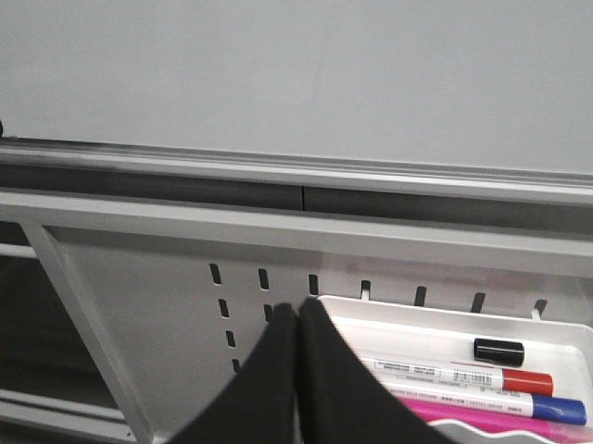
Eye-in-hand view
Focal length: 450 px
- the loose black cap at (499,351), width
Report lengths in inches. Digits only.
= 0.7
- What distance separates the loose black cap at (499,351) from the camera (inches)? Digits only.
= 12.8
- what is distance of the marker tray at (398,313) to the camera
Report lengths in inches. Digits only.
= 13.7
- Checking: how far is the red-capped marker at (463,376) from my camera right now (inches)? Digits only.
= 12.4
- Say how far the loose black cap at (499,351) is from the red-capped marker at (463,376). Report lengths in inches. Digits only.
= 1.3
